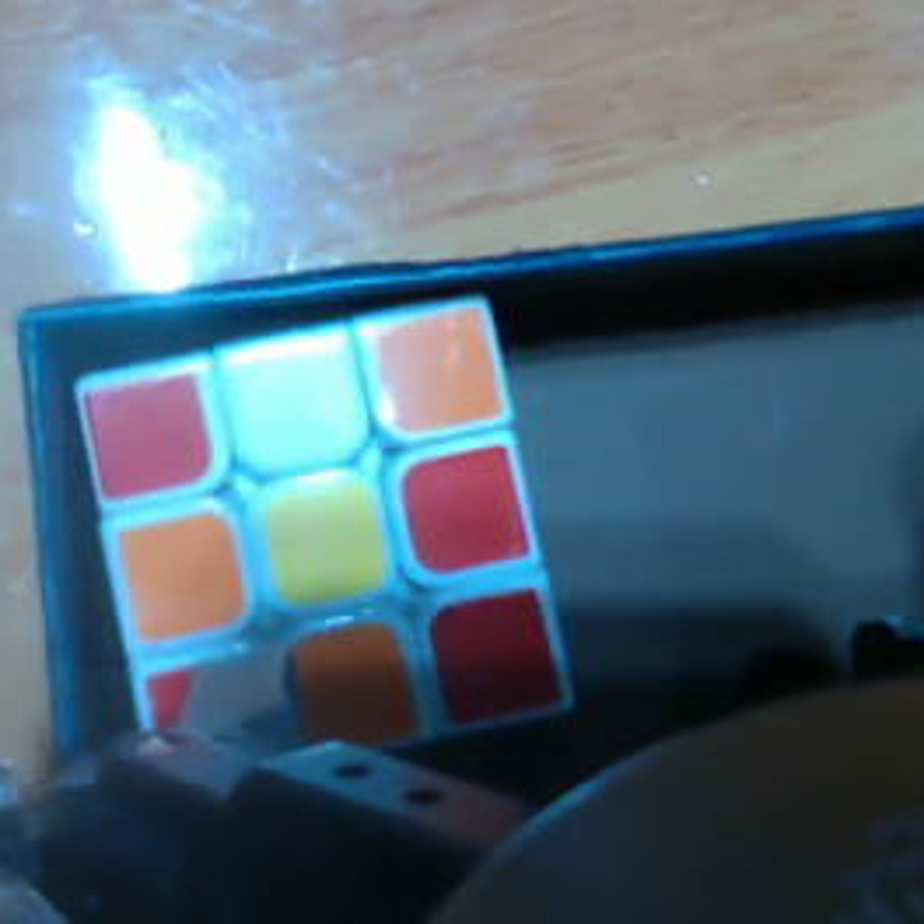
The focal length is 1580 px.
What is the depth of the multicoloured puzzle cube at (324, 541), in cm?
19.9
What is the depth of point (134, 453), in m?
0.20
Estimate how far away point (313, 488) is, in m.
0.20
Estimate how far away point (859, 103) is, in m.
0.27
